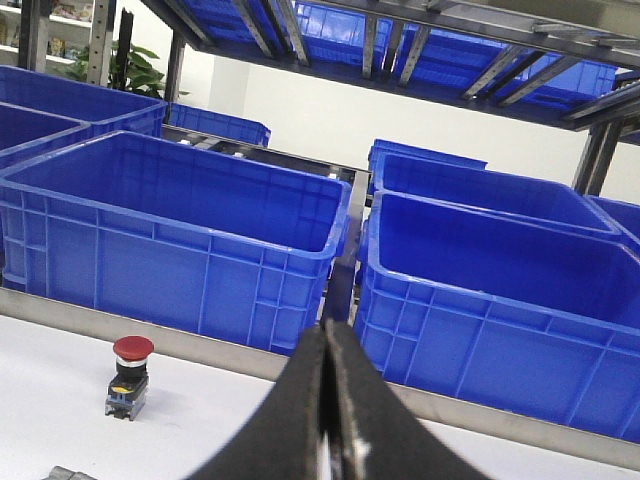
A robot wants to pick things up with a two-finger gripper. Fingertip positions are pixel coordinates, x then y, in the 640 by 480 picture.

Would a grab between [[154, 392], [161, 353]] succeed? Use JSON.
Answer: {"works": false, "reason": "slips"}

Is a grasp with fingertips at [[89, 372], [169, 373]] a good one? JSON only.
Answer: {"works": true}

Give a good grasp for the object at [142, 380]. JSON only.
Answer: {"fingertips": [[98, 371], [160, 372]]}

